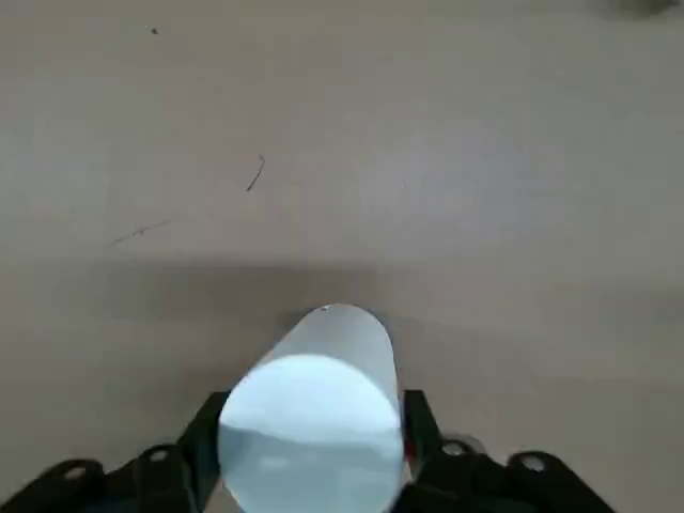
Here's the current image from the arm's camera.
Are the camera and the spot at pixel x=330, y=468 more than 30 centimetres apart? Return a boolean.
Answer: False
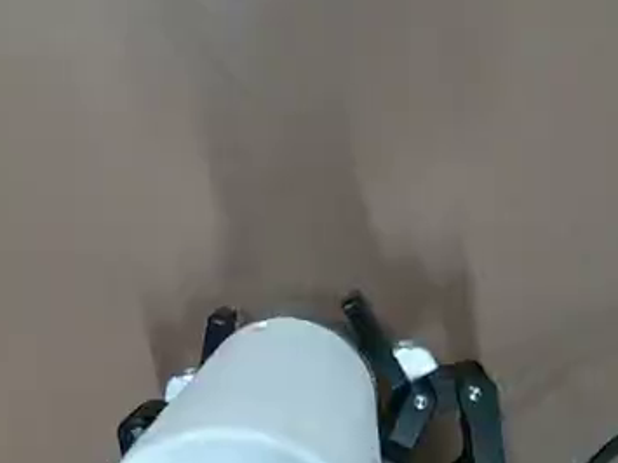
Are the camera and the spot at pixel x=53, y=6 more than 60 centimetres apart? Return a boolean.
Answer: False
